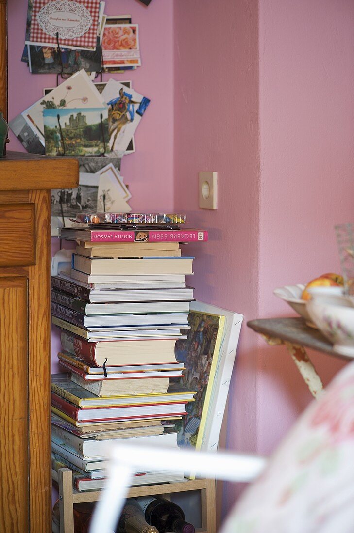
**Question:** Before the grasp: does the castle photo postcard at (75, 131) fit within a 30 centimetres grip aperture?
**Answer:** yes

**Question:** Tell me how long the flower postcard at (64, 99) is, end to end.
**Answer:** 17 centimetres

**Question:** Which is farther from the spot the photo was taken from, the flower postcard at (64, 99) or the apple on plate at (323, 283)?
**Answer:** the flower postcard

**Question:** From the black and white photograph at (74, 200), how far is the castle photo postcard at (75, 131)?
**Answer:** 16 centimetres

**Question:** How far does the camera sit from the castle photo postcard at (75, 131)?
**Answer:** 231 centimetres

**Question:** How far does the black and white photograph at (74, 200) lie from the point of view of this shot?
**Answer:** 233 centimetres

